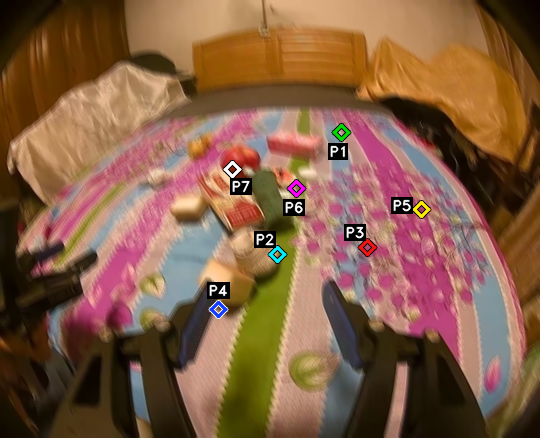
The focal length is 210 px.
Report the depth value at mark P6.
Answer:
It's 0.346 m away.
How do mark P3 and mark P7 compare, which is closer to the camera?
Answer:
That would be mark P3.
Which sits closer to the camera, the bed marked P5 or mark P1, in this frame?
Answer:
The bed marked P5 is closer to the camera.
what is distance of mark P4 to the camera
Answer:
About 0.215 m.
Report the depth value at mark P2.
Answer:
Somewhere near 0.239 m.
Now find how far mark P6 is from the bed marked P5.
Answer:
Best guess: 0.230 m.
